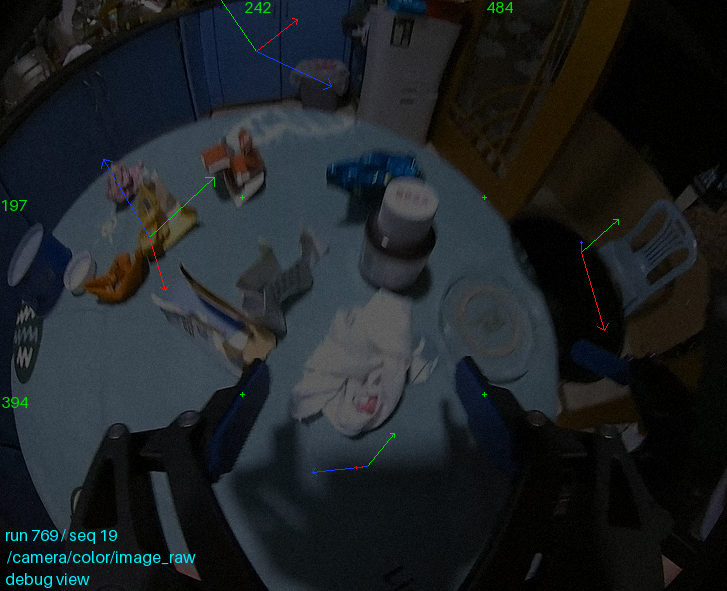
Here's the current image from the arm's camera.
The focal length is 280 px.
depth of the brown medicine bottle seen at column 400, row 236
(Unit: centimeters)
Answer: That's 14.8 cm.
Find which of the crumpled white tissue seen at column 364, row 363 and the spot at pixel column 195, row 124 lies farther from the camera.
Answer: The spot at pixel column 195, row 124, I'd say.
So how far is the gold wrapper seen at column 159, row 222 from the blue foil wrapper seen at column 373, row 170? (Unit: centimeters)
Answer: The distance is about 18.2 cm.
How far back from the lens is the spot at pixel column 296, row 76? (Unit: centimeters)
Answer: Around 114.8 cm.
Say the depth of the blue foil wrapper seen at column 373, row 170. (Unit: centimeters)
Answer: Roughly 18.4 cm from the viewpoint.
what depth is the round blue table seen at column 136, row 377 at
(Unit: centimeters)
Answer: It's roughly 13.7 cm from the lens.
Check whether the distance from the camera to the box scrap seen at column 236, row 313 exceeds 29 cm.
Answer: Nope
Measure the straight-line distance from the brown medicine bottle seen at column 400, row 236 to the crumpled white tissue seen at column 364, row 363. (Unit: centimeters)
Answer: Looks like 7.0 cm.
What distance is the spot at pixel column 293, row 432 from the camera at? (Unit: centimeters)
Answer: Close to 14.2 cm.
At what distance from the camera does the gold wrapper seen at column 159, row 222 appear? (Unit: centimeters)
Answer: Close to 18.7 cm.
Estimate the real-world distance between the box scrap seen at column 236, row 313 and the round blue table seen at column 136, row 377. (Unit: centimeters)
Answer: Around 9.2 cm.
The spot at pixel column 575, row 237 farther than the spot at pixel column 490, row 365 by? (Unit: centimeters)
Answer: 12.5 cm more distance.
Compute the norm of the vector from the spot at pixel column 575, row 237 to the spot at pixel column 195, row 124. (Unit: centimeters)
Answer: Best guess: 54.0 cm.
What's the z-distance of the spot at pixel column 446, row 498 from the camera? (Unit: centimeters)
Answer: About 13.1 cm from the camera.
